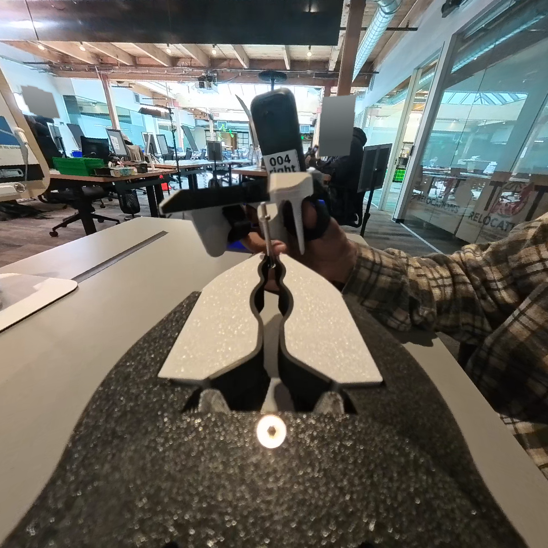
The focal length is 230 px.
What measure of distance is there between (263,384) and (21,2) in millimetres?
6581

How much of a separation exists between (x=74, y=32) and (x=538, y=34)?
5948 millimetres

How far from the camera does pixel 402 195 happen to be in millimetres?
3866

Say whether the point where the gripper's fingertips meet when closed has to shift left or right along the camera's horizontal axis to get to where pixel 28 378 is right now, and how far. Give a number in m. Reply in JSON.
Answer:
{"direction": "left", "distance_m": 0.248}

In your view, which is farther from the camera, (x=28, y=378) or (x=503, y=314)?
(x=503, y=314)

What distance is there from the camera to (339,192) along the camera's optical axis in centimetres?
195.9

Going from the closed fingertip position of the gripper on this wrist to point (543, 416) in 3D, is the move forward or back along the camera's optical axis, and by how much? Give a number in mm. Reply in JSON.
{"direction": "forward", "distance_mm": 102}

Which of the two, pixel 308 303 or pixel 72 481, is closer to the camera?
pixel 72 481

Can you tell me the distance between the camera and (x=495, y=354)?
0.286 metres

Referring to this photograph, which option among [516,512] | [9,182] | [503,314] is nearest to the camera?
[516,512]

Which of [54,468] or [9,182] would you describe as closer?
[54,468]

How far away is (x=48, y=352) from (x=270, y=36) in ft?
15.234

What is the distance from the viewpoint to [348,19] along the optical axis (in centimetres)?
294.4

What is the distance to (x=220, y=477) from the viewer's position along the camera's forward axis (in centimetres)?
4.3

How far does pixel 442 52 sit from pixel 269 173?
4638mm

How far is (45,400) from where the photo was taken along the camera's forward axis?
21.4 centimetres

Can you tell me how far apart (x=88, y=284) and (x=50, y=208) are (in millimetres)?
4624

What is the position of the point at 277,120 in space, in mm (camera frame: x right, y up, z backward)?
(4, 152, -228)

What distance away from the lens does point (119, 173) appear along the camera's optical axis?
203.5cm

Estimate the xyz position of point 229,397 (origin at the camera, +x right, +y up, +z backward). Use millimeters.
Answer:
(-14, -39, -72)

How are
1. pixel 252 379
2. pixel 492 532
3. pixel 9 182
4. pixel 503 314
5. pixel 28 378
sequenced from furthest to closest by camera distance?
pixel 9 182, pixel 503 314, pixel 28 378, pixel 252 379, pixel 492 532

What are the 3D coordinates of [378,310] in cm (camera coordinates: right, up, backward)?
(14.8, -5.2, -32.4)

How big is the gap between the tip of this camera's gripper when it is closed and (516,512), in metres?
0.247

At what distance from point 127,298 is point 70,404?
0.179 m

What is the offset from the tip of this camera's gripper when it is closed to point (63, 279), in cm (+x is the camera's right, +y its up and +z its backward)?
(-36.4, -1.9, -25.5)

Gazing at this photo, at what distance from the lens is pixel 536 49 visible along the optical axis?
1897 millimetres

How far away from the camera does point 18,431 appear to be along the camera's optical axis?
0.625ft
